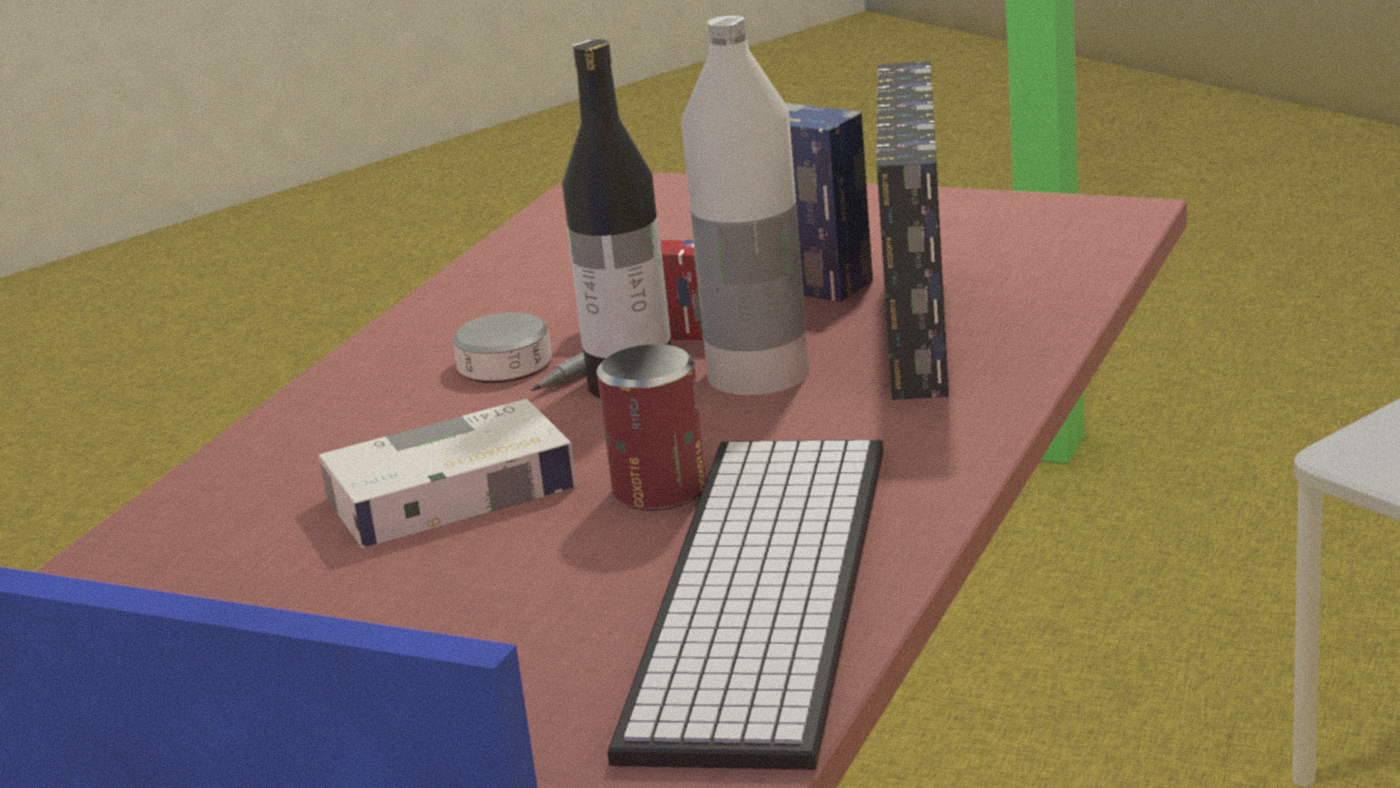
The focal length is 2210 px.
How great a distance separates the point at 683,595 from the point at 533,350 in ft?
1.514

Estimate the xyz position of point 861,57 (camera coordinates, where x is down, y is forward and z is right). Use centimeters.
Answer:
(-91.9, 602.2, 44.1)

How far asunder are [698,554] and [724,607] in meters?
0.075

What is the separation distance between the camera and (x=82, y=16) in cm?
500.6

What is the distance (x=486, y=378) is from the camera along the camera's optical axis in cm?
192.9

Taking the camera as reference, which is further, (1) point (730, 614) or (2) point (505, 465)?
(2) point (505, 465)

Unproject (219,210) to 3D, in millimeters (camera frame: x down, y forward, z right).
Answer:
(-445, 5348, -1165)

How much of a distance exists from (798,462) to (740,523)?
10.5cm

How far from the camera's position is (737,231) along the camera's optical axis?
5.902ft

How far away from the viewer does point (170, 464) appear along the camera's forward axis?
4.038 meters

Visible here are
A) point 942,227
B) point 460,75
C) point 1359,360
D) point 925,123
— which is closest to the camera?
point 925,123

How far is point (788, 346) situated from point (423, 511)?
356 mm

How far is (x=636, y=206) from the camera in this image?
1809 mm

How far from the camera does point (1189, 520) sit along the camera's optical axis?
348.2cm

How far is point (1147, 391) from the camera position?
3.926 m

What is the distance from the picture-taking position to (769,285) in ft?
5.975

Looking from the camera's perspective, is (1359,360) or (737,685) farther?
(1359,360)

